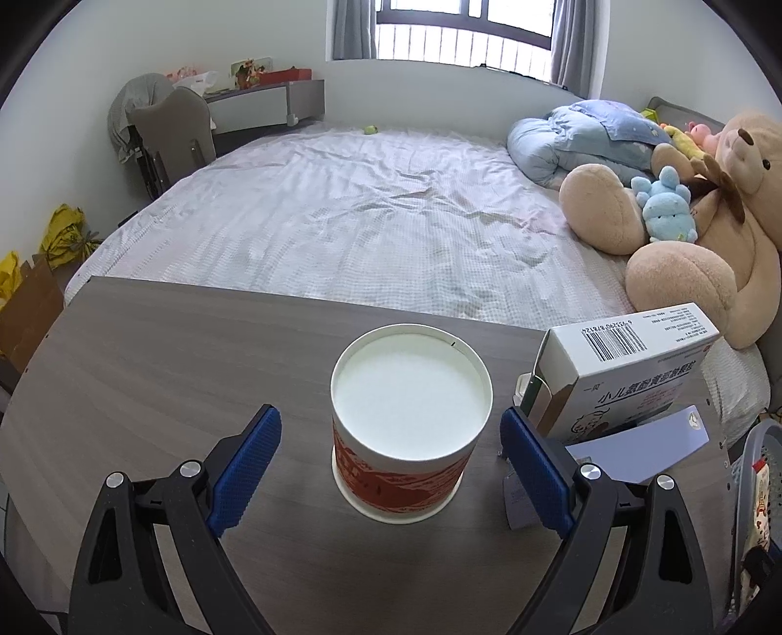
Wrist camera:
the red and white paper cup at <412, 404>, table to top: 0.07 m
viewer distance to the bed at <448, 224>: 0.53 m
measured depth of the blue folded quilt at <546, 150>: 0.73 m
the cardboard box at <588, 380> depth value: 0.10 m
